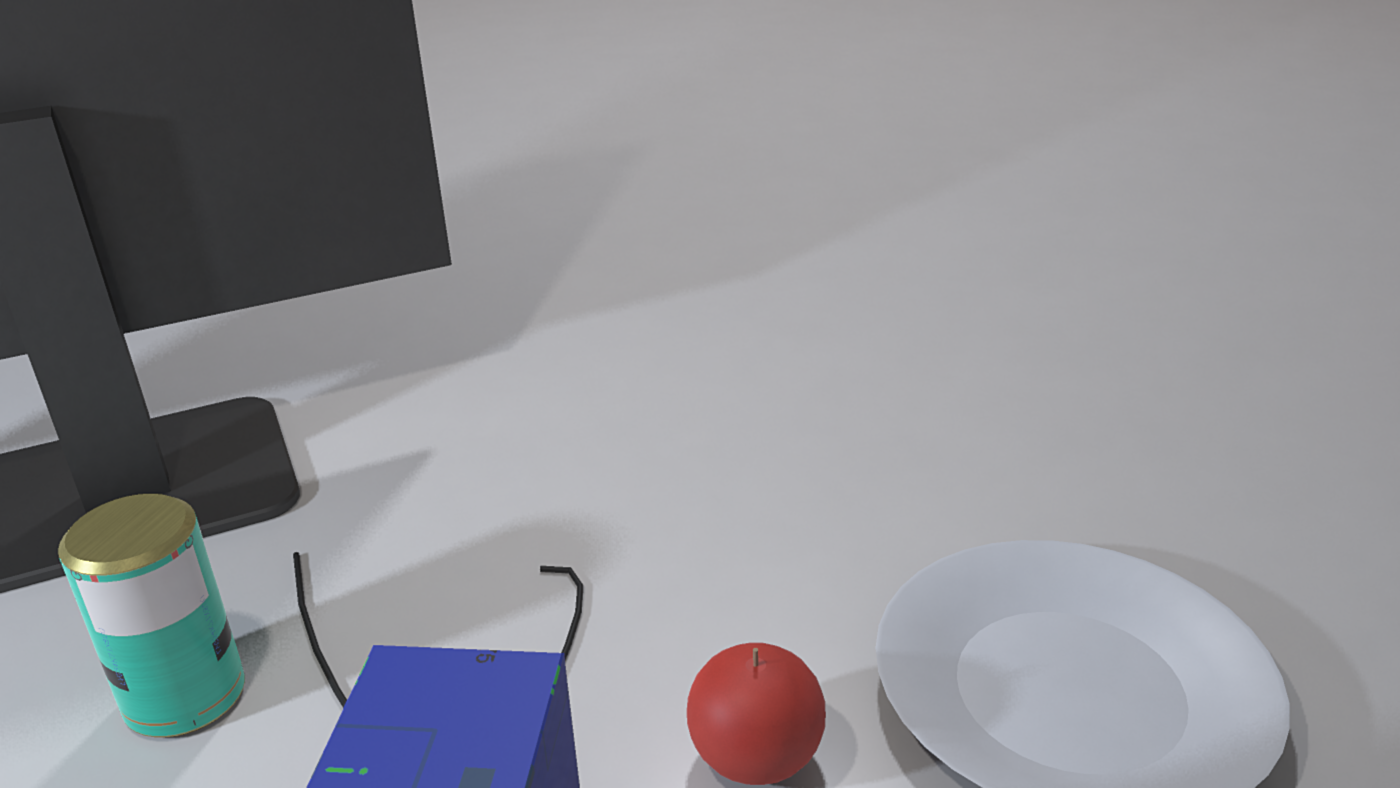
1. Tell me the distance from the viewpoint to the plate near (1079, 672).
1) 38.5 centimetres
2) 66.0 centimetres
2)
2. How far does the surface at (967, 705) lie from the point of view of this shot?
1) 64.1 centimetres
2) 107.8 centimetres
1)
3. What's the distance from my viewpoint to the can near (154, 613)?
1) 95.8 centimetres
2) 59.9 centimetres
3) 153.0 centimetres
2)
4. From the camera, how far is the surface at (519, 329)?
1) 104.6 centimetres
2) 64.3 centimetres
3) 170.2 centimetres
1)
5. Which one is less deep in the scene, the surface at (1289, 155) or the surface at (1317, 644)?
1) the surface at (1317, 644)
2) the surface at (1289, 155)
1)
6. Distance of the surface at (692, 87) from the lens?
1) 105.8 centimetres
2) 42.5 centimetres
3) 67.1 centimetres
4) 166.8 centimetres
4)
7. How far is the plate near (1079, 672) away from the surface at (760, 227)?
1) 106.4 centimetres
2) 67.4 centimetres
2)
